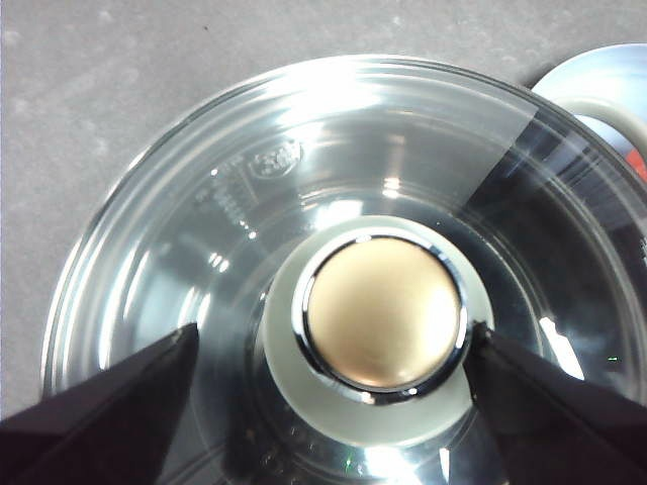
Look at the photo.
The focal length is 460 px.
the surface at 53,118 depth: 0.376 m.
the surface at 518,254 depth (from camera): 0.227 m.
the surface at 293,96 ↔ the surface at 316,422 distance: 0.139 m.
the surface at 573,386 observed depth: 0.091 m.
the surface at 327,352 camera distance: 0.120 m.
farther from lens, the surface at 316,422 or the surface at 293,96: The surface at 293,96.
est. distance the surface at 573,386 to the surface at 518,254: 0.145 m.
the surface at 119,233 depth value: 0.194 m.
